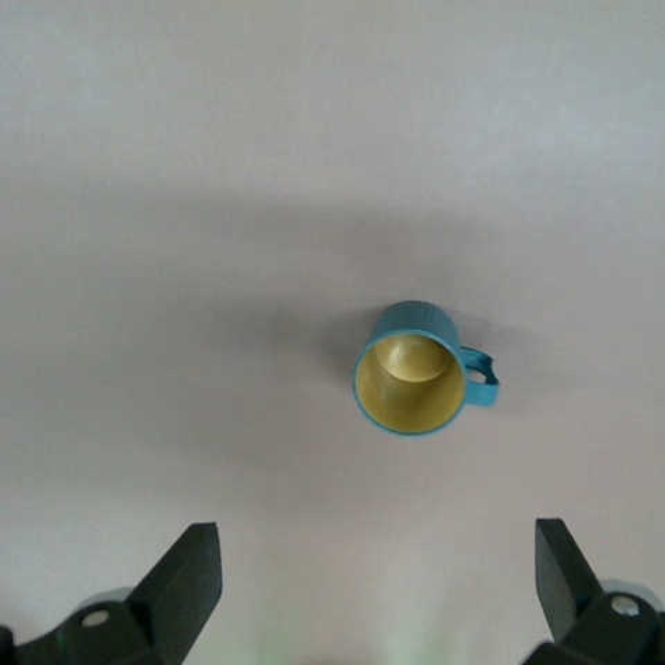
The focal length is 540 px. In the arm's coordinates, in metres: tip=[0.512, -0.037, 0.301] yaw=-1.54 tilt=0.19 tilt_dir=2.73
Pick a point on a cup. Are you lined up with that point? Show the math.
Cup: at (412, 381)
Going straight down, the gripper lands at: (422, 319)
Offset right in the picture ≈ -0.012 m
Offset up in the picture ≈ -0.069 m
Picture right, in the arm's axes = (cos(yaw), sin(yaw)) = (cos(-1.54), sin(-1.54)) = (0.031, -1.000)
Picture up, in the arm's axes = (-sin(yaw), cos(yaw)) = (1.000, 0.031)
Move = offset right * picture right + offset up * picture up = -0.012 * (0.031, -1.000) + (-0.069) * (1.000, 0.031) = (-0.069, 0.010) m
Goal = tip + move = (0.512, -0.037) + (-0.069, 0.010) = (0.443, -0.027) m
Distance to move = sqrt((-0.069)^2 + 0.010^2) = 0.070 m
Lined up (within 0.02 m)? 0.070 >= 0.02, so no
